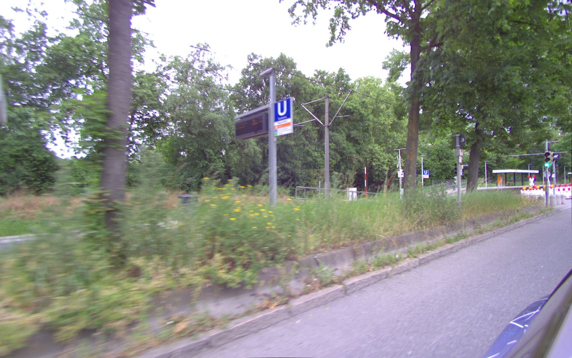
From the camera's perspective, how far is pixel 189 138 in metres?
19.7

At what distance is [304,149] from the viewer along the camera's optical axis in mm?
29735

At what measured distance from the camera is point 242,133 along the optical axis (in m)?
9.28

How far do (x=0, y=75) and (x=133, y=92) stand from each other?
9.11 ft

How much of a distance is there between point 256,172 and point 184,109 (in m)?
11.9

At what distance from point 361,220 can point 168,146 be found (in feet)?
77.1

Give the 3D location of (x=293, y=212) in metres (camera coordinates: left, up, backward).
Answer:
(-0.19, -0.60, -5.01)

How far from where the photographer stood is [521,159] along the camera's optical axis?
62.1 m

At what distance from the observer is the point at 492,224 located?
28.4 feet

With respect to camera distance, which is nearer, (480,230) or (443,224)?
(443,224)

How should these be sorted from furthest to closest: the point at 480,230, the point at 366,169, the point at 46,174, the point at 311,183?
the point at 366,169, the point at 311,183, the point at 46,174, the point at 480,230

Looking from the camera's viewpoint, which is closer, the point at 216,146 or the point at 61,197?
the point at 61,197

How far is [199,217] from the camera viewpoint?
16752 millimetres

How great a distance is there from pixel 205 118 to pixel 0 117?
14.0 metres

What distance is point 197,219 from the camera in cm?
1645

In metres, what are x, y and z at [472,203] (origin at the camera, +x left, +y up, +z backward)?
(-5.74, -0.81, -8.95)

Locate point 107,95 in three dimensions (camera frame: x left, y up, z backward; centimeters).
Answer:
(208, 92, -354)

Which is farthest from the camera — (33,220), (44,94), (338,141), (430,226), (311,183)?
(338,141)

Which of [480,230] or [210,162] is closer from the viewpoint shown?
[480,230]

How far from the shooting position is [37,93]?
17.6m

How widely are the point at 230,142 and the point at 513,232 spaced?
1905 cm

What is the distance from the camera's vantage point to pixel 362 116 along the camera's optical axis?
3481cm

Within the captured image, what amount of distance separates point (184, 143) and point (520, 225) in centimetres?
2136
